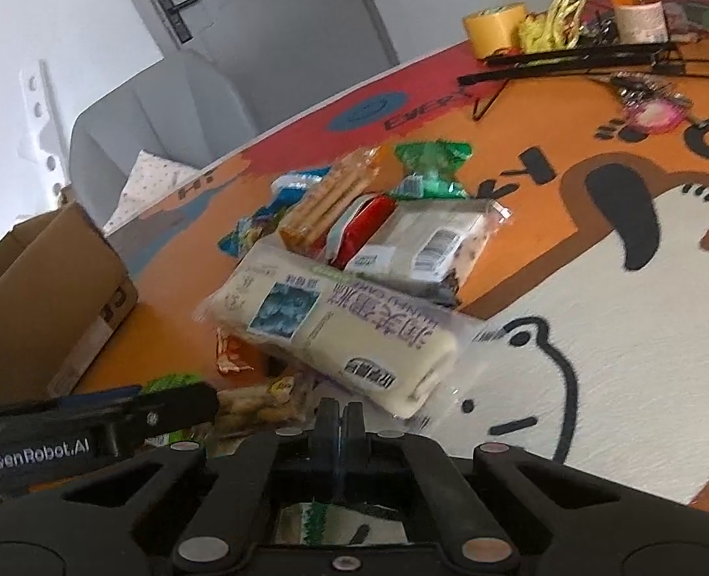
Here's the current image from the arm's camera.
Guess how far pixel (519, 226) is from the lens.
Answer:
253 mm
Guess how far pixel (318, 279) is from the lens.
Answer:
215 mm
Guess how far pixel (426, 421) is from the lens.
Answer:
186 mm
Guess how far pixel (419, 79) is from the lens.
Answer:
528 mm
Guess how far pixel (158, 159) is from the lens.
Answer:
1068 mm
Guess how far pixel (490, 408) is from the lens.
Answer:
178 mm
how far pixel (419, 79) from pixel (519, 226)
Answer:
347 mm
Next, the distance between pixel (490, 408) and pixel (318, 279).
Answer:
93 mm
